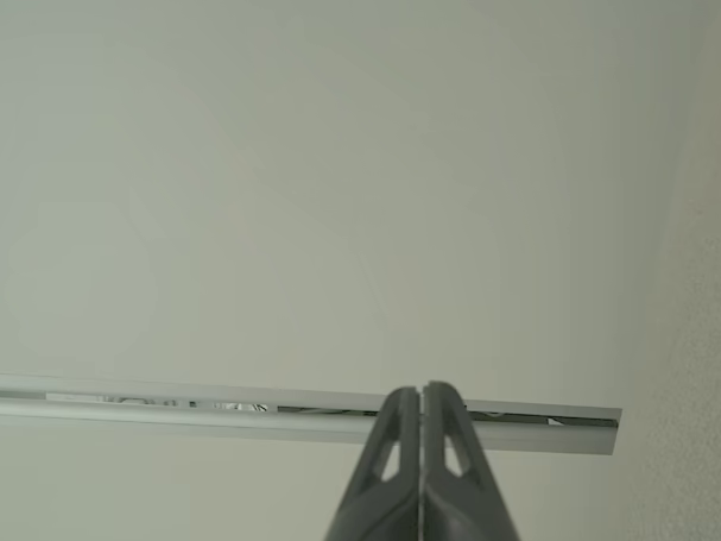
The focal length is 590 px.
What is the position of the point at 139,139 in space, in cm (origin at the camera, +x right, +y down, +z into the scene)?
(-26.0, -15.2, 74.8)

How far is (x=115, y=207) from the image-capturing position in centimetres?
77.3

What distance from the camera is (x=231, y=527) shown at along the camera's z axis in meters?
0.855

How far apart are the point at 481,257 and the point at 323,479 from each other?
38.6cm

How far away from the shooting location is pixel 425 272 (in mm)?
729

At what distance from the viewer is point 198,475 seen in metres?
0.841

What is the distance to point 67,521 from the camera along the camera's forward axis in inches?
35.28

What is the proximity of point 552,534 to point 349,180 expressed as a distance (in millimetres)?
569

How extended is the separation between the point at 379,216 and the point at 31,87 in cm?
43.6

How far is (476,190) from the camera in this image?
0.694 m

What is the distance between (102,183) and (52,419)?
0.350 metres

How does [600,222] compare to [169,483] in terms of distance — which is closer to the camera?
[600,222]

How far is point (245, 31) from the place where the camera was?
0.696 meters

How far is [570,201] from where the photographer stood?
2.230ft

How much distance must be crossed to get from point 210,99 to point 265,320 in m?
0.270

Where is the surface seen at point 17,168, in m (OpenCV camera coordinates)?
(-0.421, -0.123, 0.783)

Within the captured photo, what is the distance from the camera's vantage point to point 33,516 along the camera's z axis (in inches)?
35.60

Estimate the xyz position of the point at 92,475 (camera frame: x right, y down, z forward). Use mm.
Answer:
(-394, 301, 866)

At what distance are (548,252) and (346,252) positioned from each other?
9.73 inches

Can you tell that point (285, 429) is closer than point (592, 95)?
No

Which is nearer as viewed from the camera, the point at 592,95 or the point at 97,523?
the point at 592,95
